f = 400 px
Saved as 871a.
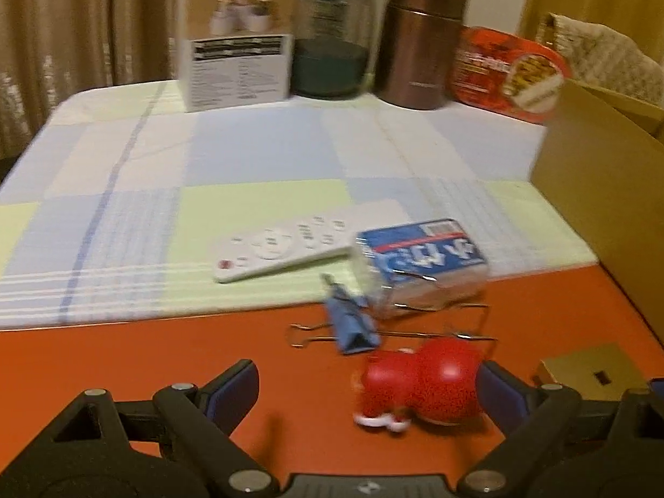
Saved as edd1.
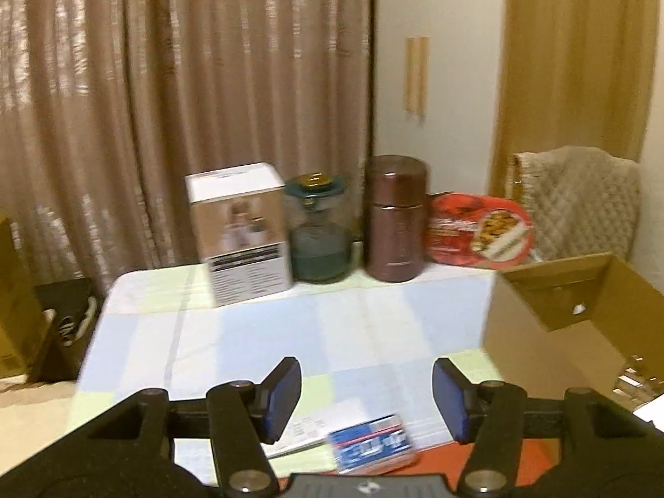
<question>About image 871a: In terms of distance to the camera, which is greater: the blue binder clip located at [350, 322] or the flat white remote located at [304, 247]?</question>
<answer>the flat white remote</answer>
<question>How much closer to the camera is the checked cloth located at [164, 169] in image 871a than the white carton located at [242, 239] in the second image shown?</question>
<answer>23.6 cm</answer>
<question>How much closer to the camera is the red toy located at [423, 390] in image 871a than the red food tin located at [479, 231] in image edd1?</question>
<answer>51.3 cm</answer>
